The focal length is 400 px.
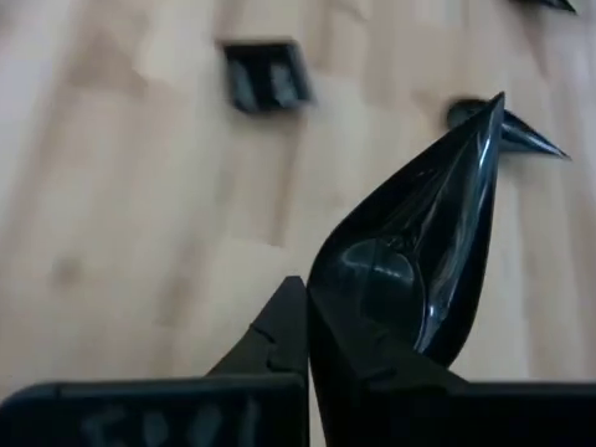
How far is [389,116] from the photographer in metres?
0.328

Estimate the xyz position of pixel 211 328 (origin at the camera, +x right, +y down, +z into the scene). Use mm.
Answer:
(-52, 63, 240)

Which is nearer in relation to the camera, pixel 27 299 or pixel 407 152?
pixel 27 299

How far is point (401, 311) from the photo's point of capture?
122 millimetres

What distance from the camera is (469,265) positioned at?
127mm

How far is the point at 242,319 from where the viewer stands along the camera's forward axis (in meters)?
0.246

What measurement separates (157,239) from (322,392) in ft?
0.633

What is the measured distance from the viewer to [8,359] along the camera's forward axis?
0.686 feet

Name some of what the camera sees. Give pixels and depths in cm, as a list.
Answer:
- teardrop plate (420, 250): 12.4 cm

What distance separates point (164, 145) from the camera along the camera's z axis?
275 millimetres

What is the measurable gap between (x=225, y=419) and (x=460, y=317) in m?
0.108

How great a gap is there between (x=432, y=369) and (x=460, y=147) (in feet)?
0.281

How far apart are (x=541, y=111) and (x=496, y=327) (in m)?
0.207

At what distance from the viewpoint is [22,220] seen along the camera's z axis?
23.6 centimetres

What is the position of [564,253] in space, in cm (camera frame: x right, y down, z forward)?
(20.3, 2.3, 31.7)

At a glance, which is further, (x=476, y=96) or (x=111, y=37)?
(x=476, y=96)

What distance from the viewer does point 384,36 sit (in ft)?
1.175

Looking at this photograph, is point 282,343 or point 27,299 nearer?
point 282,343
